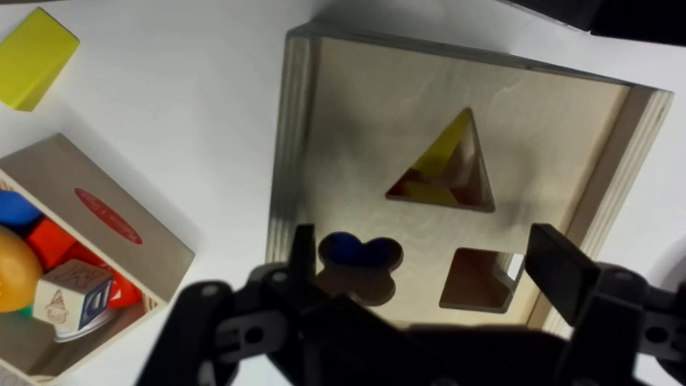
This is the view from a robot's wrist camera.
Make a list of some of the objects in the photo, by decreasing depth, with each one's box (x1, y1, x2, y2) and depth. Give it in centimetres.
1. red block: [61, 243, 142, 308], 27.9 cm
2. red block: [25, 217, 77, 271], 27.4 cm
3. orange ball: [0, 226, 43, 313], 26.7 cm
4. blue ball: [0, 191, 41, 227], 26.6 cm
5. open wooden box: [0, 135, 194, 384], 25.3 cm
6. yellow triangular block: [0, 8, 79, 111], 24.6 cm
7. wooden alphabet block: [33, 260, 113, 331], 24.4 cm
8. open wooden box: [266, 24, 673, 332], 15.9 cm

